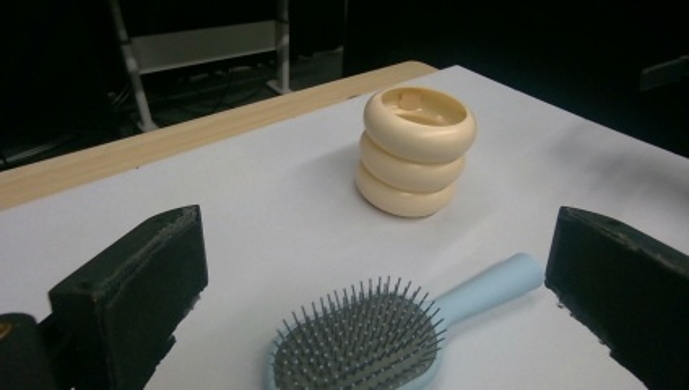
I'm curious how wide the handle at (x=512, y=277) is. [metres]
0.026m
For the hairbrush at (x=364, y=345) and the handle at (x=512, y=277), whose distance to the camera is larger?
the handle
